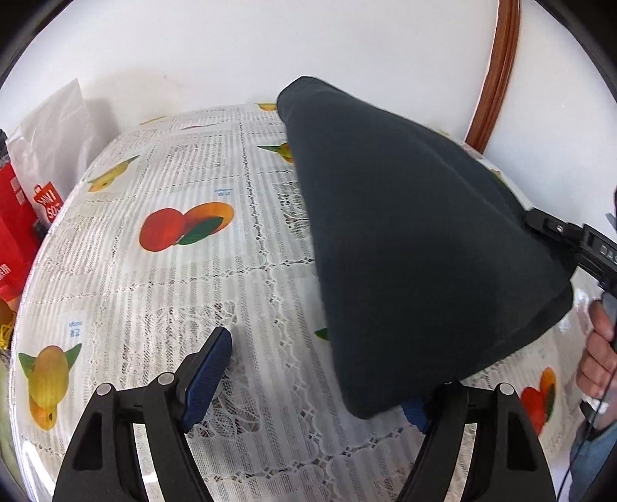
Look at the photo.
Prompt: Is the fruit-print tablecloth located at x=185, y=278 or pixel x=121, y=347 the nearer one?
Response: pixel x=121, y=347

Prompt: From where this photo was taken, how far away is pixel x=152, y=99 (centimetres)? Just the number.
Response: 34.9

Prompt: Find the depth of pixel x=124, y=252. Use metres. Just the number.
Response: 0.160

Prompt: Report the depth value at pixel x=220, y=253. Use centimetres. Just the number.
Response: 17.1

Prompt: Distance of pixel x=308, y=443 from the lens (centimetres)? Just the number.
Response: 9.7

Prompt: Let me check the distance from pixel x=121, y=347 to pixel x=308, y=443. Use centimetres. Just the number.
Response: 12.7

